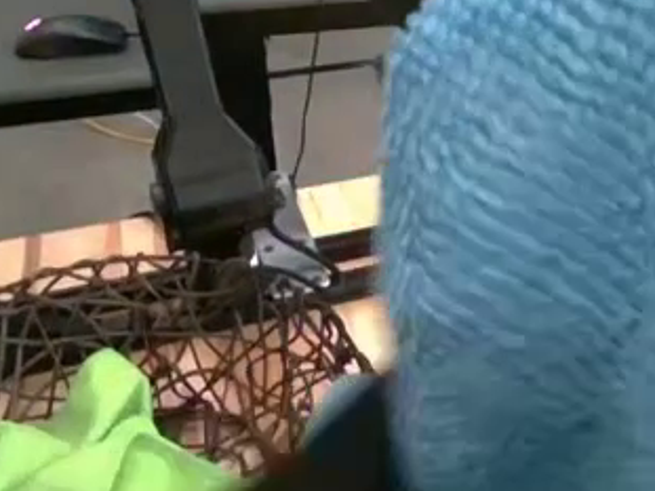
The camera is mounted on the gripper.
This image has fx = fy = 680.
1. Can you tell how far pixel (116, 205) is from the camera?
222.8 centimetres.
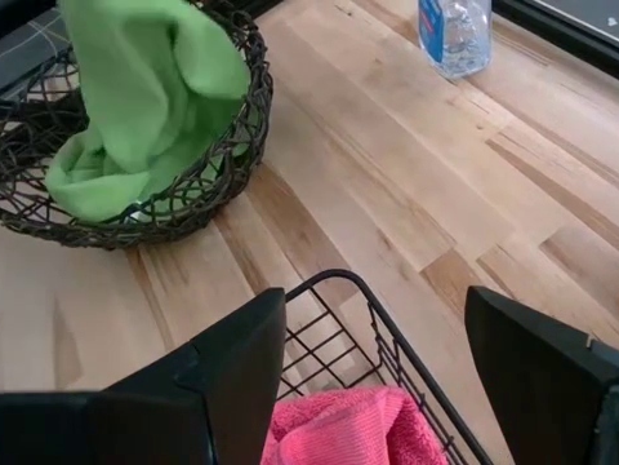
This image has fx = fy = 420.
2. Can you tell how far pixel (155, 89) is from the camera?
39.6 centimetres.
